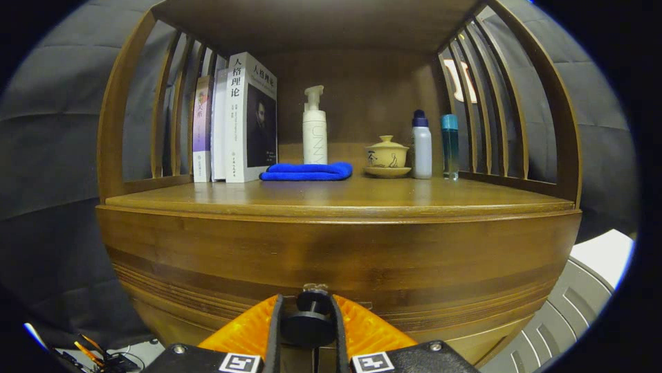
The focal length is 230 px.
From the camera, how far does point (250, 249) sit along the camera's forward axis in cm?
14.7

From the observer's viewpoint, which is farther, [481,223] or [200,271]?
[200,271]

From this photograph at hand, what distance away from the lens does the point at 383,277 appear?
0.140 metres

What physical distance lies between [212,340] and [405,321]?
5.60 inches

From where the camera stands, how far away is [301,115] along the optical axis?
0.495 meters

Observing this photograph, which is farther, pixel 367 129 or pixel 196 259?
pixel 367 129

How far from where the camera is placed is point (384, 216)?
0.142 meters

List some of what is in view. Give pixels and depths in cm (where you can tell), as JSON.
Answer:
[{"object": "pump bottle", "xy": [313, 128], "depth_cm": 39.8}, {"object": "lidded cup", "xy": [387, 153], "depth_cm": 36.9}, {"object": "folded blue cloth", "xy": [306, 171], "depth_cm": 36.1}, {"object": "bench", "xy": [339, 197]}]

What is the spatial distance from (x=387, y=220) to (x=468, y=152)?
0.378 m

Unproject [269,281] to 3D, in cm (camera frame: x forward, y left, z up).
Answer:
(14.8, 4.4, -8.0)

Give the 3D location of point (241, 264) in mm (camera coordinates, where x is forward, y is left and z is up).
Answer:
(149, 66, -65)

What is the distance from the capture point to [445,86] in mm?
430

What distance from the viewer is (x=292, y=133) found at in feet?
1.645

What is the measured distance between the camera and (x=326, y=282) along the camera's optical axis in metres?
0.144

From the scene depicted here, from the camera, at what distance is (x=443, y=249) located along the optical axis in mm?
136

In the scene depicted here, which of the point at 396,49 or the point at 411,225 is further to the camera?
the point at 396,49

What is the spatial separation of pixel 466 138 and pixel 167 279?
556 mm

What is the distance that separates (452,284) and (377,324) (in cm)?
8.2
